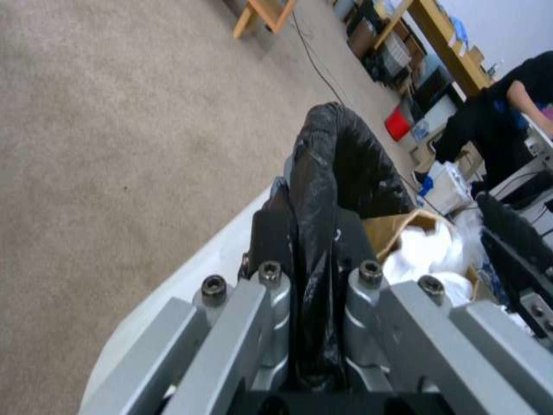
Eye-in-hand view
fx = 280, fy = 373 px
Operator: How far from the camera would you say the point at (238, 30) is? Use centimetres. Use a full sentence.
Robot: In this image, the depth of the point at (238, 30) is roughly 130.4 centimetres.
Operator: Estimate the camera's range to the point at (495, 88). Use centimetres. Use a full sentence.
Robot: The camera sees the point at (495, 88) at a depth of 210.0 centimetres.
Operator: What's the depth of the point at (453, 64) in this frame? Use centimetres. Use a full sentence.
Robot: The depth of the point at (453, 64) is 312.0 centimetres.
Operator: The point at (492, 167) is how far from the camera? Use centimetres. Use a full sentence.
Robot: The depth of the point at (492, 167) is 219.9 centimetres.
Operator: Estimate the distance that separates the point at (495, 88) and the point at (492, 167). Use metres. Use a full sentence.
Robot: distance from the point at (495, 88) to the point at (492, 167) is roughly 0.452 metres
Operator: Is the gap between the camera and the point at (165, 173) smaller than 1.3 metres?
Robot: yep
